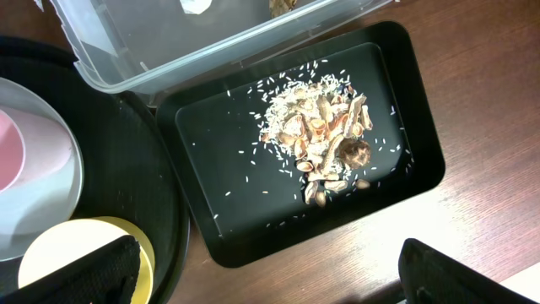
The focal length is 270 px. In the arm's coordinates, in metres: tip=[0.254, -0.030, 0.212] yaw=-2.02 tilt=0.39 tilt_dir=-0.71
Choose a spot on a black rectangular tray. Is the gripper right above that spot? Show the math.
Black rectangular tray: at (254, 223)
Going straight down, the gripper lands at: (247, 172)
Offset right in the image ≈ 0.008 m
Offset up in the image ≈ -0.060 m
Image right, in the arm's axes = (cos(yaw), sin(yaw)) = (cos(-2.02), sin(-2.02)) = (-0.434, -0.901)
Image up, in the arm's axes = (-sin(yaw), cos(yaw)) = (0.901, -0.434)
Move = offset right · image right + offset up · image up = 0.008 · (-0.434, -0.901) + (-0.060) · (0.901, -0.434) = (-0.058, 0.019) m
Target = tip + move = (0.254, -0.030) + (-0.058, 0.019) = (0.196, -0.011) m
Length of the move = √((-0.058)² + 0.019²) = 0.061 m
Lined up (within 0.02 m)? 0.061 ≥ 0.02, so no
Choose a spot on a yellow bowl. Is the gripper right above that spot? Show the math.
Yellow bowl: at (78, 236)
Going straight down, the gripper lands at: (247, 172)
Offset right in the image ≈ -0.162 m
Offset up in the image ≈ -0.056 m
Image right, in the arm's axes = (cos(yaw), sin(yaw)) = (cos(-2.02), sin(-2.02)) = (-0.434, -0.901)
Image up, in the arm's axes = (-sin(yaw), cos(yaw)) = (0.901, -0.434)
Move = offset right · image right + offset up · image up = -0.162 · (-0.434, -0.901) + (-0.056) · (0.901, -0.434) = (0.020, 0.170) m
Target = tip + move = (0.254, -0.030) + (0.020, 0.170) = (0.274, 0.140) m
Length of the move = √(0.020² + 0.170²) = 0.171 m
Lined up (within 0.02 m)? 0.171 ≥ 0.02, so no
